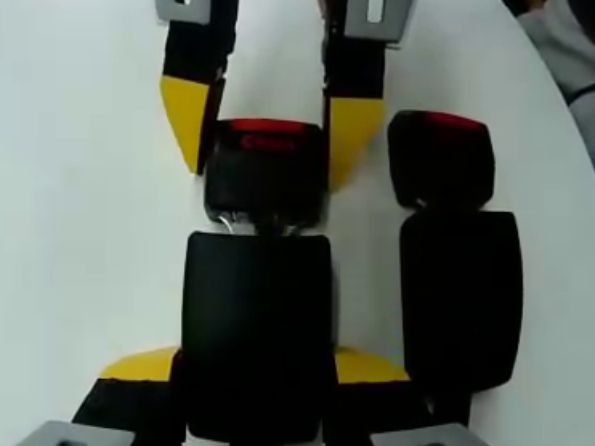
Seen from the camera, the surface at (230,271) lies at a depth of 4.3 inches.
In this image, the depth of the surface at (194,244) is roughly 4.4 inches.
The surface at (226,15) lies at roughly 4.4 inches from the camera.
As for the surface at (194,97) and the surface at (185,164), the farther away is the surface at (185,164).
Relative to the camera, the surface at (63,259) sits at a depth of 5.3 inches.
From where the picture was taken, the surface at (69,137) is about 6.3 inches away.
